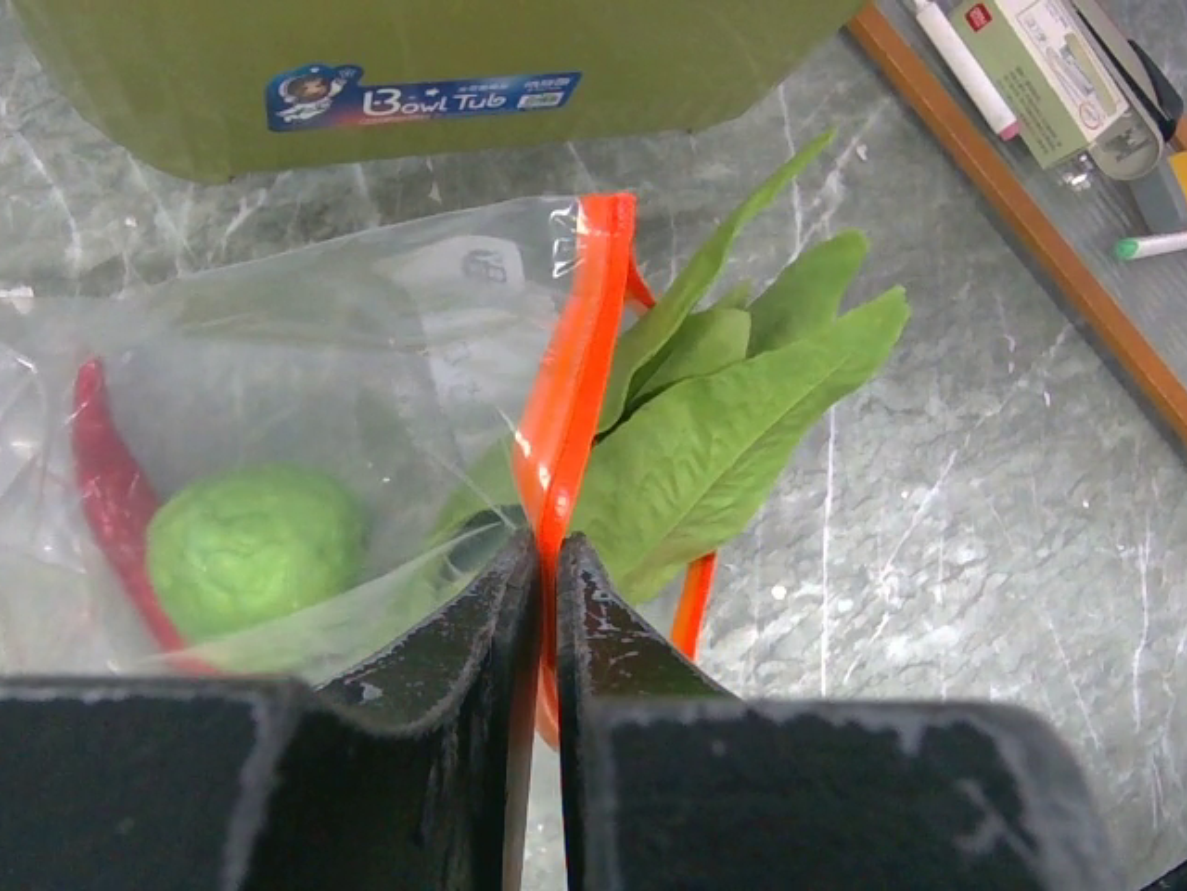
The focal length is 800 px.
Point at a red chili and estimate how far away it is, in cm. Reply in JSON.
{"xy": [112, 481], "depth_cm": 30.7}
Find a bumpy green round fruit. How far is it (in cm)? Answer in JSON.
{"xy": [258, 529], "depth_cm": 27.2}
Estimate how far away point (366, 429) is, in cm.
34.9
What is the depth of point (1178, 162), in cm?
50.7
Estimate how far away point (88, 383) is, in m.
0.316
